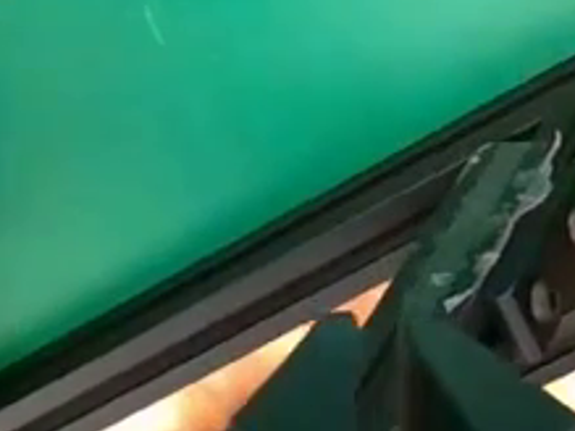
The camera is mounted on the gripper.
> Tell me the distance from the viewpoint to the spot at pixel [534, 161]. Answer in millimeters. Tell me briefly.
Maybe 170 mm.
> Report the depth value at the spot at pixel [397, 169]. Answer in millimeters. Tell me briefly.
About 206 mm from the camera.
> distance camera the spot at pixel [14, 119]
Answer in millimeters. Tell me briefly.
I'd say 191 mm.
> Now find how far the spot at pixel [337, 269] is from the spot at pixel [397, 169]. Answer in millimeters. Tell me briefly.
Approximately 29 mm.
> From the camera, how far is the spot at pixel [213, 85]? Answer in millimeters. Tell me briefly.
It's roughly 192 mm from the lens.
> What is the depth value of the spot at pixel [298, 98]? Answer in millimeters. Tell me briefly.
That's 197 mm.
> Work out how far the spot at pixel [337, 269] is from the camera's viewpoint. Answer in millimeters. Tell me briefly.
Depth: 210 mm.
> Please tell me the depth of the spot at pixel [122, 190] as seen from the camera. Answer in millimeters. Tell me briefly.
The camera is 203 mm from the spot at pixel [122, 190].
